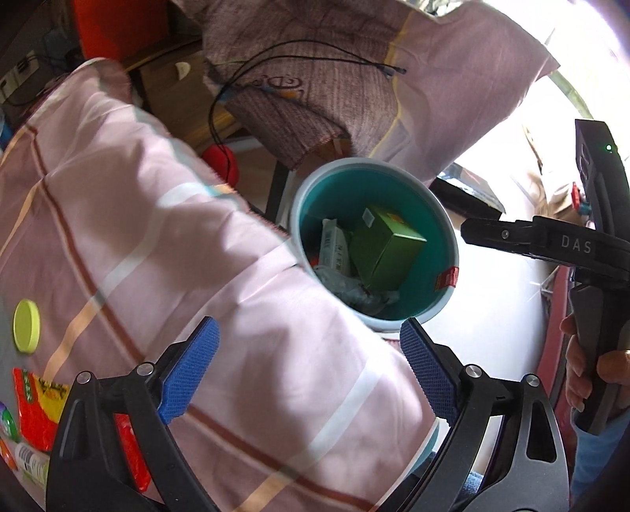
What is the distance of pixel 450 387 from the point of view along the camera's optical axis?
0.204 ft

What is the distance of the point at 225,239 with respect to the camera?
0.153 meters

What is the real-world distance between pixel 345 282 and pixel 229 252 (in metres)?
0.241

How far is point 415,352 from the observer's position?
94 mm

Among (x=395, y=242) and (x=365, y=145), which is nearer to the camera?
(x=395, y=242)

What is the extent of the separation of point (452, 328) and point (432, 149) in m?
0.596

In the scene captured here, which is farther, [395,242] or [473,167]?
[473,167]

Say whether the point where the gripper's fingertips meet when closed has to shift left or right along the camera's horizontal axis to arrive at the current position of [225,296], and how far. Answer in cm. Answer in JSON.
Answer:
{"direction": "left", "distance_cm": 4.9}

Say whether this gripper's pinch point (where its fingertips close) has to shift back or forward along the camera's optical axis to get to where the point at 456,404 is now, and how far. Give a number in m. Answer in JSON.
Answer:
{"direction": "back", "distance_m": 0.073}

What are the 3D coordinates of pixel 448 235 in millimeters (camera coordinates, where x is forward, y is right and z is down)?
(305, 202, -30)

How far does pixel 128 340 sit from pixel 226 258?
10.3 cm

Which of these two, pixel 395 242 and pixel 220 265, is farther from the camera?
pixel 395 242

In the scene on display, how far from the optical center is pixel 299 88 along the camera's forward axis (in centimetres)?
29.8

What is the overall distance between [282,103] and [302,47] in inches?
5.47

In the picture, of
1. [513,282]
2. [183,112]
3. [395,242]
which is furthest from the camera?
[513,282]

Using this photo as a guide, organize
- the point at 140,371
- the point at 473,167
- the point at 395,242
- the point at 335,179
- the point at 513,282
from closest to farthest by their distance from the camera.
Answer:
the point at 140,371 < the point at 395,242 < the point at 335,179 < the point at 513,282 < the point at 473,167

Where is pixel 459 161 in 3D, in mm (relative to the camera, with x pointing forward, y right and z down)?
(1069, 839, -522)

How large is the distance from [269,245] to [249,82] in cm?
30.8

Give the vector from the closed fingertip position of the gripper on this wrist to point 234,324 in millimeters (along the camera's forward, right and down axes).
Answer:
(4, -43, 5)

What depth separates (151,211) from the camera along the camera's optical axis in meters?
0.153

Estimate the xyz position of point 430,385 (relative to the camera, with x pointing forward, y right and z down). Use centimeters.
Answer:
(7.7, 4.9, 5.1)

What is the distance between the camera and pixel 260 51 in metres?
0.316

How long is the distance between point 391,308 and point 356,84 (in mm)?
376

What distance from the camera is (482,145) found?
4.130ft

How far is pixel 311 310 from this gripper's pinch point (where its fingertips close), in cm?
3.2

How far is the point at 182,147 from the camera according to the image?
0.200m

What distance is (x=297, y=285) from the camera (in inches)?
6.68
